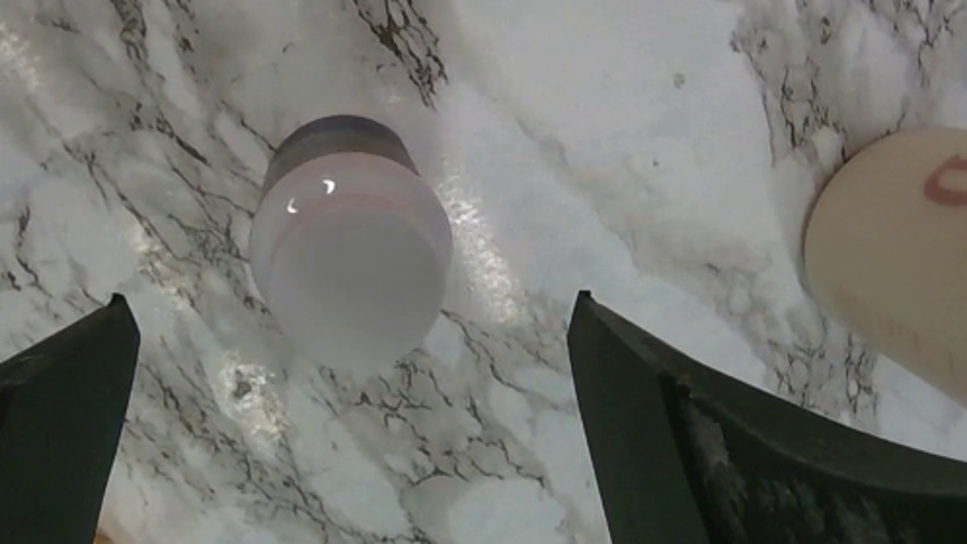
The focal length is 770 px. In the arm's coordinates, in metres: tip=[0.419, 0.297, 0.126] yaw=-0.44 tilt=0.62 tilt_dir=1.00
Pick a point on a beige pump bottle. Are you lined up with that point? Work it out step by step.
Beige pump bottle: at (903, 236)
Where the gripper would land if it went straight down: (345, 286)
Error right in the image: about 0.166 m
Error up in the image: about -0.007 m (as if seen from straight overhead; perspective puts the point's pixel above the landing spot)
Image right, in the arm's axes = (cos(yaw), sin(yaw)) = (cos(-0.44), sin(-0.44)) = (0.905, -0.426)
Image up, in the arm's axes = (-sin(yaw), cos(yaw)) = (0.426, 0.905)
Move = error right * image right + error up * image up = 0.166 * (0.905, -0.426) + (-0.007) * (0.426, 0.905) = (0.147, -0.077) m
Target = tip + move = (0.419, 0.297) + (0.147, -0.077) = (0.566, 0.220) m
Distance to move = sqrt(0.147^2 + (-0.077)^2) = 0.166 m
Lined up (within 0.02 m)? 0.166 >= 0.02, so no
